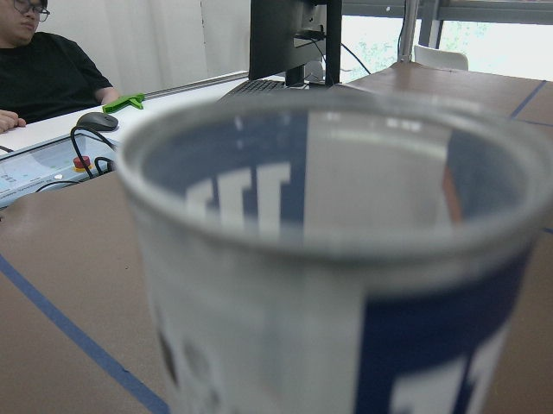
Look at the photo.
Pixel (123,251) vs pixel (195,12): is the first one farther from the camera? no
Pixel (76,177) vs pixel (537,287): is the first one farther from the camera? yes
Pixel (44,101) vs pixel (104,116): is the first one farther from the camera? yes
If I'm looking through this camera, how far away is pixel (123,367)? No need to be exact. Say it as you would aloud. twenty-nine centimetres
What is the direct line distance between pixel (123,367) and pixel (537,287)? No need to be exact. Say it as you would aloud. thirty-five centimetres
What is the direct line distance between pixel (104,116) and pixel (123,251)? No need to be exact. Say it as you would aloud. seventy-seven centimetres
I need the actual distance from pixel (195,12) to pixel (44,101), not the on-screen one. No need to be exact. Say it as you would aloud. one hundred seven centimetres
